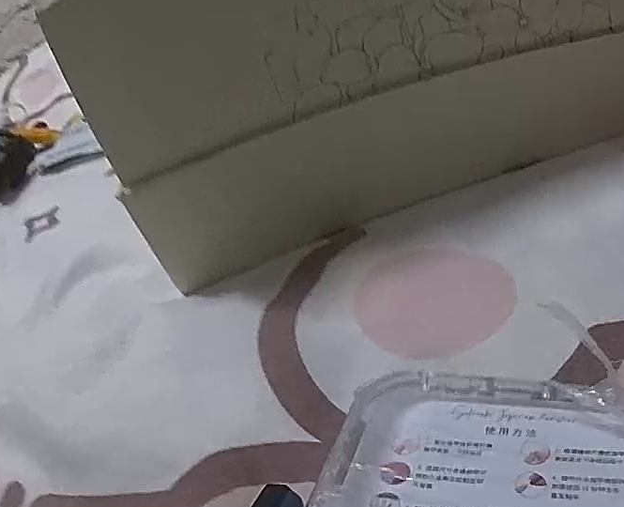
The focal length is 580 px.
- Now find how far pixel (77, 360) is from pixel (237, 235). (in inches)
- 3.0 in
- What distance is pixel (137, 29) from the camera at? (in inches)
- 6.3 in
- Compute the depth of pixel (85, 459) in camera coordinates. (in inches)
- 6.6 in
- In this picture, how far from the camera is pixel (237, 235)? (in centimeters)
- 20.7 cm
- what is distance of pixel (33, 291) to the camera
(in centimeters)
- 25.6 cm
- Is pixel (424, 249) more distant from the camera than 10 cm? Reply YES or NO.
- YES
